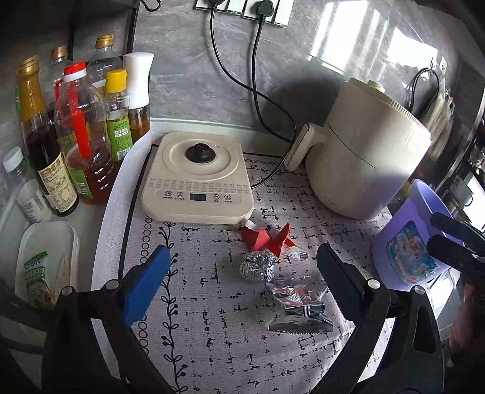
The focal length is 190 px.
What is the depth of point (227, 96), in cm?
35.6
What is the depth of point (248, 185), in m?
0.31
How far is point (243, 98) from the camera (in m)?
0.36
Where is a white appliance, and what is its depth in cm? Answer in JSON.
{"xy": [197, 181], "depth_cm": 29.1}
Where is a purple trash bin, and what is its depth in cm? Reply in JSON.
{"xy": [394, 248], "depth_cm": 23.0}
